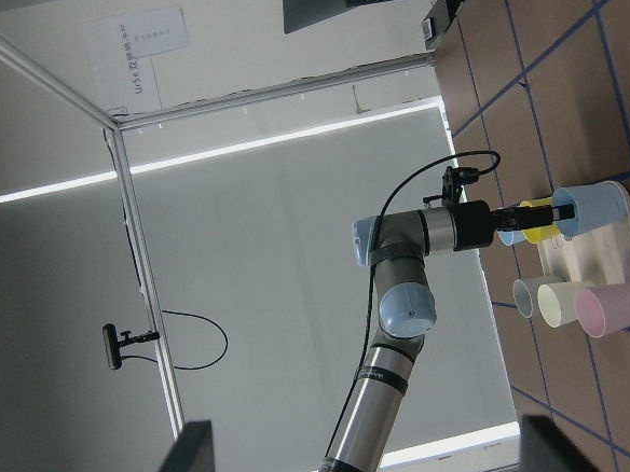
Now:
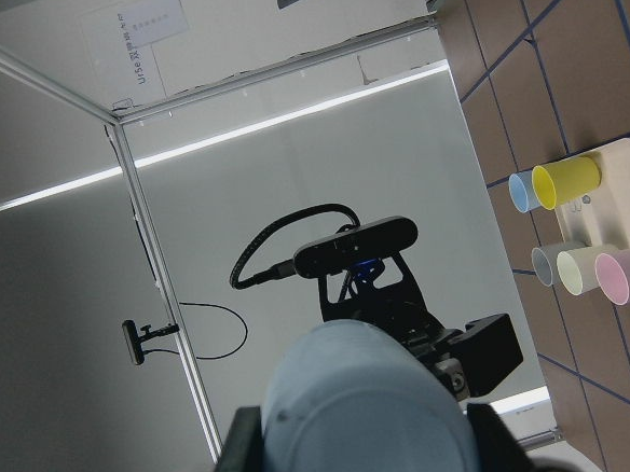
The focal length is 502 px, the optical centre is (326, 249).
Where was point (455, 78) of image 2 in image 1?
[448, 113]
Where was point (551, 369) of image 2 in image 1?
[524, 402]
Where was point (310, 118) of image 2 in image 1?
[302, 140]
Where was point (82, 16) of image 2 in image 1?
[85, 22]
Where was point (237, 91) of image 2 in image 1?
[238, 107]
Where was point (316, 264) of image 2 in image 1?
moved
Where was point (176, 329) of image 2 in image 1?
[156, 336]
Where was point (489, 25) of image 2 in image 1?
[485, 67]
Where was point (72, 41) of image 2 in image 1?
[73, 45]
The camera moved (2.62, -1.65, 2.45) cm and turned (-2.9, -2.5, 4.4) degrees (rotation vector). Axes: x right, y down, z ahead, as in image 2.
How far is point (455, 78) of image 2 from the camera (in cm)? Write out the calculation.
Match in image 1: (448, 113)
Lens distortion: small
Without the rotation = (448, 113) rotated by (2.9, 2.5, -4.4) degrees = (461, 73)
Disparity in x = 461 - 455 = 6 px, too small to triangulate
Depth: about 133.5 cm
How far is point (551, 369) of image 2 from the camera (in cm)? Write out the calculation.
Match in image 1: (524, 402)
Lens distortion: small
Without the rotation = (524, 402) rotated by (2.9, 2.5, -4.4) degrees = (557, 361)
Disparity in y = 361 - 369 = -8 px, too small to triangulate
Depth: about 131.2 cm
